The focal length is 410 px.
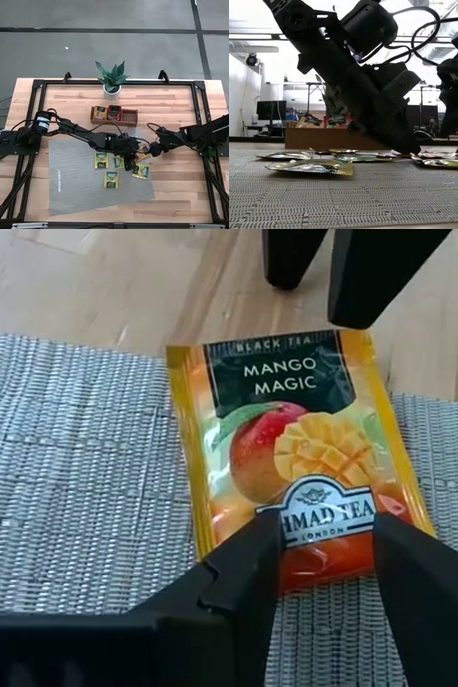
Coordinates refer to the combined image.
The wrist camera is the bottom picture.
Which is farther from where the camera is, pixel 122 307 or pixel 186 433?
pixel 122 307

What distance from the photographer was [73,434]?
0.126m

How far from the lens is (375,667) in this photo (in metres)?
0.106

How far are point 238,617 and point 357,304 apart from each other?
0.084 m

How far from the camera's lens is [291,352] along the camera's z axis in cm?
11.9

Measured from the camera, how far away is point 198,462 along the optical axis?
0.115 m

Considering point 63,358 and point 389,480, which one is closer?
point 389,480

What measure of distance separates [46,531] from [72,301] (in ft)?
0.244

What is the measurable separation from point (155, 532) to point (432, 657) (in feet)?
0.248

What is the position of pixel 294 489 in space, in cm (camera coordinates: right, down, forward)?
(1.7, 0.8, 10.6)

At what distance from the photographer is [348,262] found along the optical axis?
96mm

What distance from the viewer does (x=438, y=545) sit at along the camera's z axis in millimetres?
77

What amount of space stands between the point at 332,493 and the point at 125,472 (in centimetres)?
5.9

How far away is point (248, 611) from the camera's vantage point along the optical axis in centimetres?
6.9

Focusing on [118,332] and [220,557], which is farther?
[118,332]

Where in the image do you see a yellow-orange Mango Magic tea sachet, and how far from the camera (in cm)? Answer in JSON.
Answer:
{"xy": [293, 420], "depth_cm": 11.3}

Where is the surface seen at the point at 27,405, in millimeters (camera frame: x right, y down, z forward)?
(-57, -15, 129)

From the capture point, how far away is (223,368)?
0.119m
